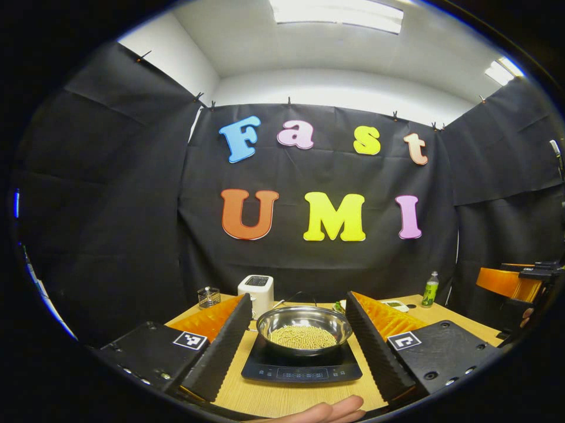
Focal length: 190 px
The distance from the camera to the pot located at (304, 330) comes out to 46.6 centimetres.
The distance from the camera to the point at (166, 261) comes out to 82.8 centimetres.
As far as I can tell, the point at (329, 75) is 140.5 centimetres from the camera.
